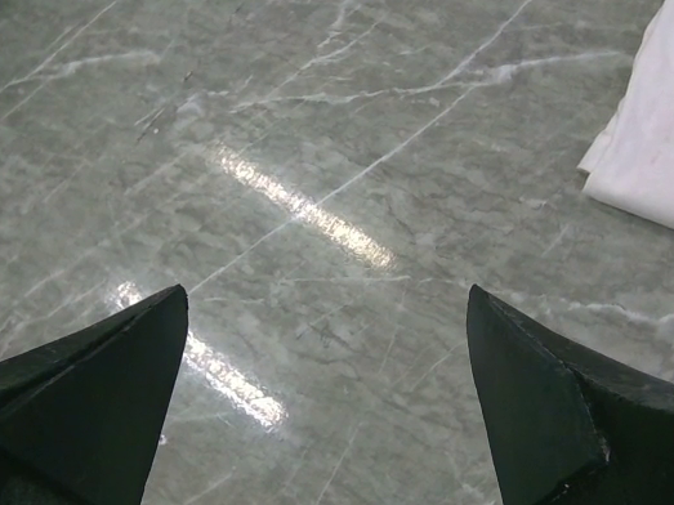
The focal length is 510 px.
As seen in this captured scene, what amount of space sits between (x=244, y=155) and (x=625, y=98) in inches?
10.72

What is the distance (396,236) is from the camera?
35.8cm

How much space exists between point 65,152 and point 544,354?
17.97 inches

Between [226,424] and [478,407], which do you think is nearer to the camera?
[478,407]

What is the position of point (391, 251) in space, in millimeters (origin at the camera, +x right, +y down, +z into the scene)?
(38, -1, 357)

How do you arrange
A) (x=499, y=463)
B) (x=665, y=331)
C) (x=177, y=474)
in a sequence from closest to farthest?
(x=499, y=463), (x=665, y=331), (x=177, y=474)

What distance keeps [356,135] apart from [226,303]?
0.520 ft

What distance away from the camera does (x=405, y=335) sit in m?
0.34

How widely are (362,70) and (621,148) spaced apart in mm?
195

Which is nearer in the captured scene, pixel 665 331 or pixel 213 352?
pixel 665 331

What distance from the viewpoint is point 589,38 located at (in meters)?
0.36

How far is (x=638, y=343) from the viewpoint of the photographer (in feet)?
1.01

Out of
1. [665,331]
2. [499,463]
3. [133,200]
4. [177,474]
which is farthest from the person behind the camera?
[133,200]

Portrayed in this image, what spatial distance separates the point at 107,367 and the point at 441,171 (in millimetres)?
299

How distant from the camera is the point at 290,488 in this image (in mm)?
335

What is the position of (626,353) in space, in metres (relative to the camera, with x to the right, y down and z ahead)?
(0.178, 0.062, 0.310)

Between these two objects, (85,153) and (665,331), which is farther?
(85,153)

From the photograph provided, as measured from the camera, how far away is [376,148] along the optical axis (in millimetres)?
377

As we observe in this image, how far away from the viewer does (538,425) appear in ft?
0.31

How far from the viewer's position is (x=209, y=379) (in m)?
0.36

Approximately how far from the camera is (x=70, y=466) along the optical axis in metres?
0.09

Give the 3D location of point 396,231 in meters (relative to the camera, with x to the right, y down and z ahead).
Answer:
(0.042, -0.015, 0.359)

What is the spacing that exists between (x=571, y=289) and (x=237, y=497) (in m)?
0.26
